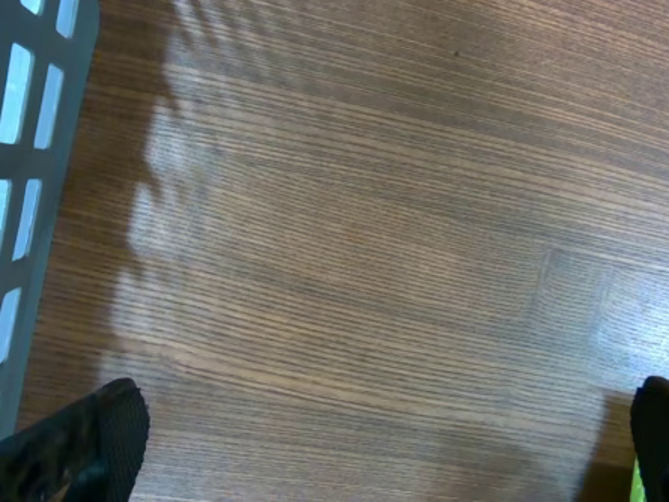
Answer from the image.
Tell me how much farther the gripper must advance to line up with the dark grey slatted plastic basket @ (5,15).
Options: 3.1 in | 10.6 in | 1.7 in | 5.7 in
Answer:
3.1 in
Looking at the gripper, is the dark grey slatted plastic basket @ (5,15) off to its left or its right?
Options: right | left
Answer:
left
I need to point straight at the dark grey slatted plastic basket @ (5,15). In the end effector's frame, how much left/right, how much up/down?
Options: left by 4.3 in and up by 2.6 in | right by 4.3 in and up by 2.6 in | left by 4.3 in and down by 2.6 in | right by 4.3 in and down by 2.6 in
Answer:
left by 4.3 in and up by 2.6 in
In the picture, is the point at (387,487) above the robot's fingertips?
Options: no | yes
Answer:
no
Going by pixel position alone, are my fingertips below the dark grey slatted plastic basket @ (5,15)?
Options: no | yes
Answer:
yes
